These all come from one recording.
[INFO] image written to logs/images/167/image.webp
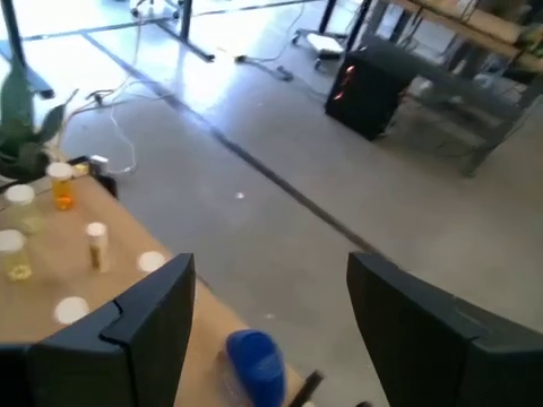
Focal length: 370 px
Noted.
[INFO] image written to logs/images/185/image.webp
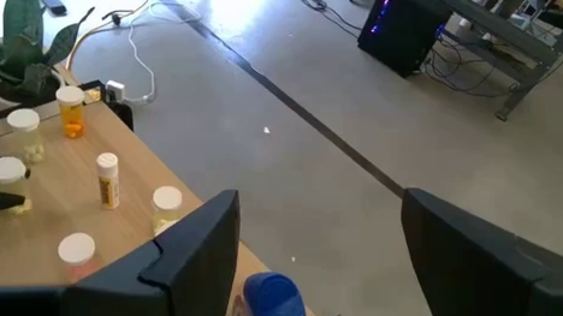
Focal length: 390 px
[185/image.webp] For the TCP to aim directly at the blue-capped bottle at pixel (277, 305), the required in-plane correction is 2.0 cm left and 16.8 cm down.
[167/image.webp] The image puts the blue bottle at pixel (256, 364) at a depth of 29.4 cm.
